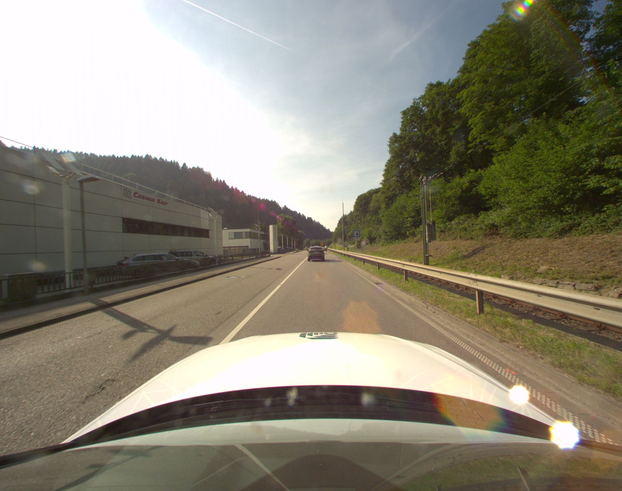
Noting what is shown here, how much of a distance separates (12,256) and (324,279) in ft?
51.9

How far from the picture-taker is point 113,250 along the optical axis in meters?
18.1

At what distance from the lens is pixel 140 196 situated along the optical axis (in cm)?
2101

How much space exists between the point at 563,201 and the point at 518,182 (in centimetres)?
348

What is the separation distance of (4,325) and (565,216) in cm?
2257

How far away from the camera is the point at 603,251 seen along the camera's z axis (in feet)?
31.9

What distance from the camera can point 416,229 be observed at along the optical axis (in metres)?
35.1

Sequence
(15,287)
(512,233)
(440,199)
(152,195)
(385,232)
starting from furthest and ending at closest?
(385,232), (440,199), (152,195), (512,233), (15,287)

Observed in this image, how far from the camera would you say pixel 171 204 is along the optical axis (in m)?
25.2

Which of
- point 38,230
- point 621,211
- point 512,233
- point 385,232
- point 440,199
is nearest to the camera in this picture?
point 621,211

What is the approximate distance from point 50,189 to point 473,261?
88.5 feet

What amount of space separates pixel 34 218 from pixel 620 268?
2713cm

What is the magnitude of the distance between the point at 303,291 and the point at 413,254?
23427mm

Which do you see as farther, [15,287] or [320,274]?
[320,274]

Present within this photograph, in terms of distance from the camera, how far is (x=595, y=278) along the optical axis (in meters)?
8.75

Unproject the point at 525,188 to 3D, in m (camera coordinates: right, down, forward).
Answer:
(14.06, -3.72, 15.60)

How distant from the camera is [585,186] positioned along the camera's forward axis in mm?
12608

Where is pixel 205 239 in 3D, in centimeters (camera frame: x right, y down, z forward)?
(-1533, -70, 3257)

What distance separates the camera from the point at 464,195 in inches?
1052

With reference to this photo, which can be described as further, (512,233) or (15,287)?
(512,233)

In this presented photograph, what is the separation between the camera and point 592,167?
1211 centimetres

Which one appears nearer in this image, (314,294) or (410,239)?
(314,294)

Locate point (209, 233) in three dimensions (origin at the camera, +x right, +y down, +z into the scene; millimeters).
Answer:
(-15481, -1537, 34132)
